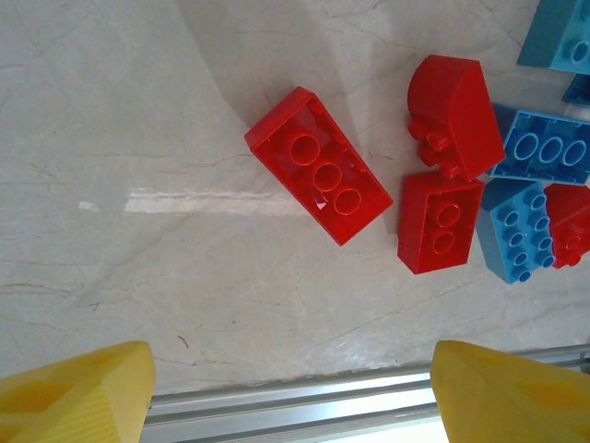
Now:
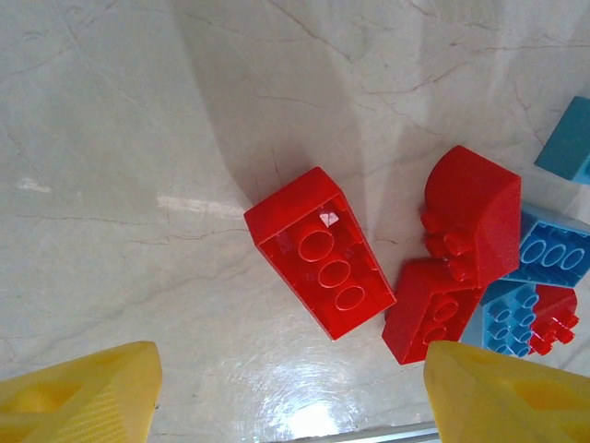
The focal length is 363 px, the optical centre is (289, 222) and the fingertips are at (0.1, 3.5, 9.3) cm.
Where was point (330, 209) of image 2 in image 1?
[309, 114]
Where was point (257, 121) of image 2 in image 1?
[242, 54]
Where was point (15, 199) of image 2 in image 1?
[69, 142]
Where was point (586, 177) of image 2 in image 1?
[565, 62]
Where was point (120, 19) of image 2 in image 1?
out of view
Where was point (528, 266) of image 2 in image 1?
[525, 163]
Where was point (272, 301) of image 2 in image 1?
[286, 220]
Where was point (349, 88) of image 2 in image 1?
[315, 14]
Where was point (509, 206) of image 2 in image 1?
[475, 91]
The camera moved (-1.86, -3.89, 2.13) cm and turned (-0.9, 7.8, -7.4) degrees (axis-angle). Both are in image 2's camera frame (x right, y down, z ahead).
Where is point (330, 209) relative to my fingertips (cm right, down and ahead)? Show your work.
Match in image 1: (309, 114)
Lens distortion: small
Corrected for the turn = (309, 114) rotated by (0.9, -7.8, 7.4) degrees = (274, 108)
Shift in y = 108 - 209 = -101 px
Pixels from centre = 108 - 222 = -114 px
Depth = (focal length × move down - pixels from centre × move ahead) / shift = (363 × (-3.89) - (-114) × 2.13) / (-101) = (-1412.07 - (-242.82)) / (-101) = -1169.25 / (-101) = 11.6 cm
Right of the camera = (x - centre x) × depth / focal length = (330 - 289) × 11.6 / 363 = 1.3 cm
Down from the camera = (y - centre y) × depth / focal length = (209 - 222) × 11.6 / 363 = -0.4 cm
From the fingertips = (right, down, depth) - fingertips = (1.3, -0.4, 11.6) - (0.1, 3.5, 9.3) = (1.2, -3.9, 2.3) cm
Between the fingers? no
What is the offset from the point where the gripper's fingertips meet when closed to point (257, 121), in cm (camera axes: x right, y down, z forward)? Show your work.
Match in image 1: (242, 54)
Lens distortion: small
Corrected for the turn = (242, 54) rotated by (0.9, -7.8, 7.4) degrees = (214, 35)
Shift in y = 35 - 121 = -86 px
Pixels from centre = 35 - 222 = -187 px
Depth = (focal length × move down - pixels from centre × move ahead) / shift = (363 × (-3.89) - (-187) × 2.13) / (-86) = (-1412.07 - (-398.31)) / (-86) = -1013.76 / (-86) = 11.8 cm
Right of the camera = (x - centre x) × depth / focal length = (257 - 289) × 11.8 / 363 = -1.0 cm
Down from the camera = (y - centre y) × depth / focal length = (121 - 222) × 11.8 / 363 = -3.3 cm
From the fingertips = (right, down, depth) - fingertips = (-1.0, -3.3, 11.8) - (0.1, 3.5, 9.3) = (-1.1, -6.8, 2.5) cm
Between the fingers? no
